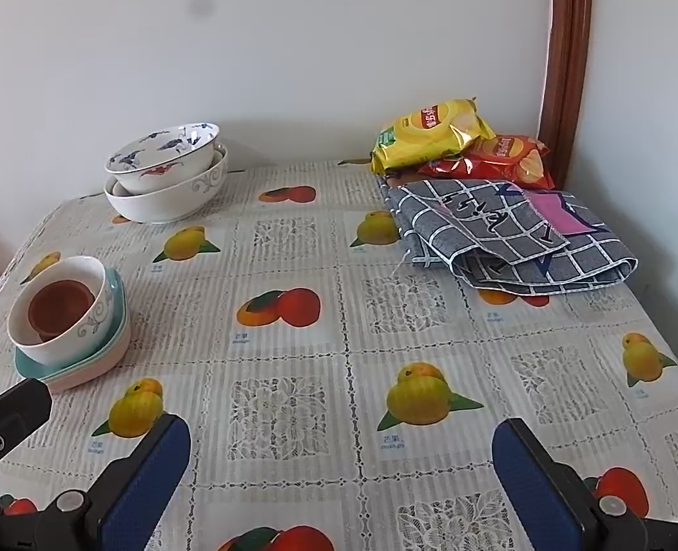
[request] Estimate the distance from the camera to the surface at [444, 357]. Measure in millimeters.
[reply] roughly 335 millimeters
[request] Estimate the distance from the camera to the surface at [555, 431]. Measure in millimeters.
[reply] roughly 266 millimeters
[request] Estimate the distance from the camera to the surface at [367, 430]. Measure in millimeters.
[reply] roughly 282 millimeters
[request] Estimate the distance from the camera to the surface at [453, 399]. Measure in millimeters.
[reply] roughly 302 millimeters
